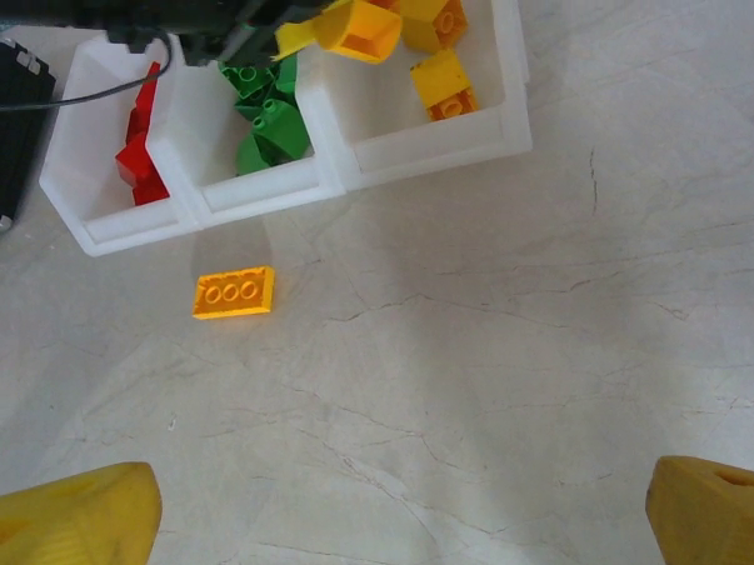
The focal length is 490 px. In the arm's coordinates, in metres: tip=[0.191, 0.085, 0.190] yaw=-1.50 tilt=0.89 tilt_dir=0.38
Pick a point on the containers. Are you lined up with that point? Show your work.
Containers: at (413, 148)
Spot straight below the gripper: (525, 489)
Offset right in the picture ≈ -0.041 m
Offset up in the picture ≈ 0.193 m
Picture right, in the arm's axes = (cos(yaw), sin(yaw)) = (cos(-1.50), sin(-1.50)) = (0.071, -0.997)
Picture up, in the arm's axes = (-sin(yaw), cos(yaw)) = (0.997, 0.071)
Move = offset right · picture right + offset up · picture up = -0.041 · (0.071, -0.997) + 0.193 · (0.997, 0.071) = (0.190, 0.055) m
Target = tip + move = (0.191, 0.085) + (0.190, 0.055) = (0.381, 0.140) m
Distance to move = √(0.190² + 0.055²) = 0.198 m
Lined up (within 0.02 m)? 0.198 ≥ 0.02, so no
